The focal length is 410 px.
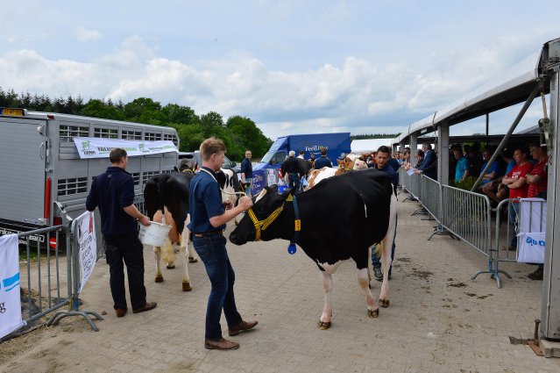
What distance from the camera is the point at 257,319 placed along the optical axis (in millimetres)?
4949

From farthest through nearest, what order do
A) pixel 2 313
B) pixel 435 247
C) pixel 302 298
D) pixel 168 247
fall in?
pixel 435 247 → pixel 168 247 → pixel 302 298 → pixel 2 313

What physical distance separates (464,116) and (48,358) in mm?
10996

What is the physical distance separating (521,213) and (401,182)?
49.9 ft

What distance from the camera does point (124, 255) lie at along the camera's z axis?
5129mm

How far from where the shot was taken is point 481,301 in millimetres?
5324

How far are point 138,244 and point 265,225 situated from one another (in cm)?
200

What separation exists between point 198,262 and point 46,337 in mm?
3255

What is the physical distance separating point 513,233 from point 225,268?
5871 mm

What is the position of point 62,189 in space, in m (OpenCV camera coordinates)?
(-4.02, 0.05, 7.64)

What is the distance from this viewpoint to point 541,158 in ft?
22.0

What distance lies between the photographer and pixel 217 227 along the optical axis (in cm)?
403

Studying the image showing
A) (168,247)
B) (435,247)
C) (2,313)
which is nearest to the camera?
(2,313)

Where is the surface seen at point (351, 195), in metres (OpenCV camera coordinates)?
(0.81, 0.10, 4.66)

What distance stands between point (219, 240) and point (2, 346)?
259 centimetres

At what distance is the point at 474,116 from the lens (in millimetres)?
11664

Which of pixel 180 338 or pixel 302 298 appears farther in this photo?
pixel 302 298

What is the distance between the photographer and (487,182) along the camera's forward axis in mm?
9750

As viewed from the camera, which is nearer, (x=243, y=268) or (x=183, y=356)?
(x=183, y=356)

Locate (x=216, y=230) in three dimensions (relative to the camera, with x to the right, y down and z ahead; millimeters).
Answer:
(-625, 428, 4031)

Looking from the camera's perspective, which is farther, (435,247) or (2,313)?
(435,247)

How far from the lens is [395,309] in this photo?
203 inches

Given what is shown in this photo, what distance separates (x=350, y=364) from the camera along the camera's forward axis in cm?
380
